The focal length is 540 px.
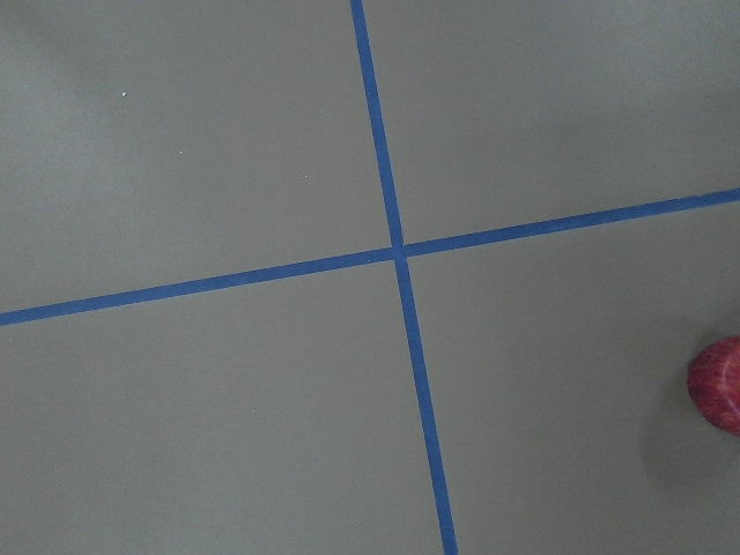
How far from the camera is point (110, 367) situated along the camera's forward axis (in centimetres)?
42.2

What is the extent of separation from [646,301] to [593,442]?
0.372 ft

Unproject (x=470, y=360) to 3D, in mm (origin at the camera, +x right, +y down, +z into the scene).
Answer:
(76, 61, 409)

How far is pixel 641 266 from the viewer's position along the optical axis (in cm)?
40.9

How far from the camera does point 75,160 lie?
17.27 inches

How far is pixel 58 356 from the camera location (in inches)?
16.71

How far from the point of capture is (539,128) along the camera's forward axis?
0.422 meters

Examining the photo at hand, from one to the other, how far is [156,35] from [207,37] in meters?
0.043

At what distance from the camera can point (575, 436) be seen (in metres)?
0.400

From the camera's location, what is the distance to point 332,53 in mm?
436

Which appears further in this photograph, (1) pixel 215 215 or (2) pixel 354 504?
(1) pixel 215 215

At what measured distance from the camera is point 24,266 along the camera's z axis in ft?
1.420

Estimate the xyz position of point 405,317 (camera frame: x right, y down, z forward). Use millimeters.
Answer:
(27, 29, 414)

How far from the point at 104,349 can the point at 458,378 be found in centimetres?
27.8

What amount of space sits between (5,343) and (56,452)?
9.6 cm

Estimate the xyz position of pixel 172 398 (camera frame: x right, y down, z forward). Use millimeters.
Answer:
(-153, 92, 417)

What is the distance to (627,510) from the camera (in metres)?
0.393

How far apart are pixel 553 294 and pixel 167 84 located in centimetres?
35.2

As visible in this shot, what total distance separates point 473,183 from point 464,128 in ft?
0.146

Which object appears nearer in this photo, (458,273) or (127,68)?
(458,273)
